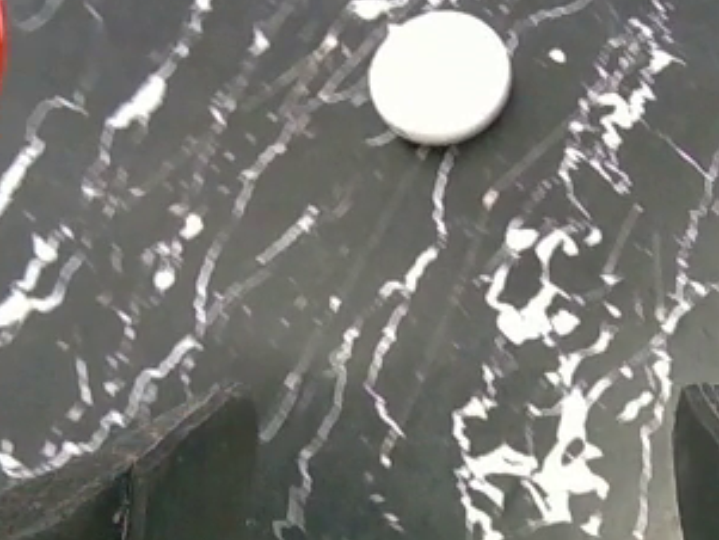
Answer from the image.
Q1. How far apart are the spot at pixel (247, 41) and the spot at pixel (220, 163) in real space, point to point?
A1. About 5.7cm.

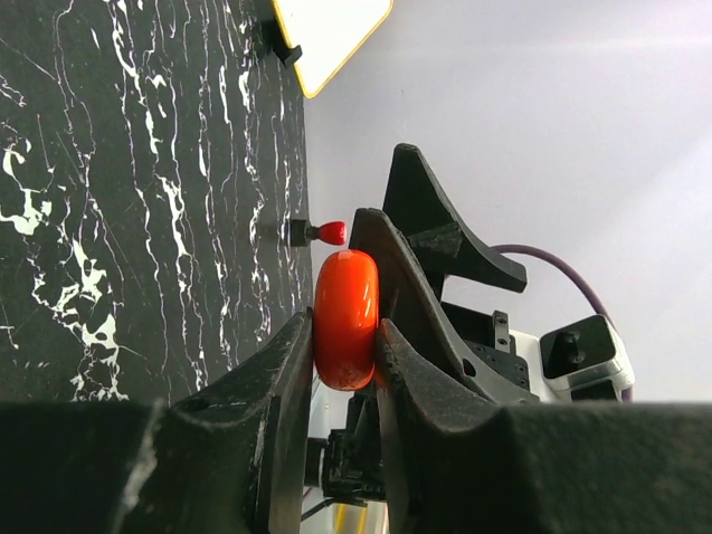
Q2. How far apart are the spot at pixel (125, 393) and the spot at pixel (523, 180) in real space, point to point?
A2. About 63.4cm.

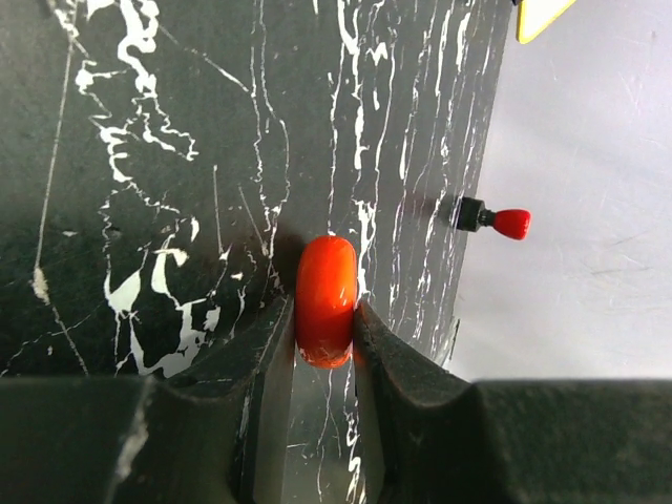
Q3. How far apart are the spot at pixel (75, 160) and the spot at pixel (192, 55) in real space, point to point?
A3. About 3.8cm.

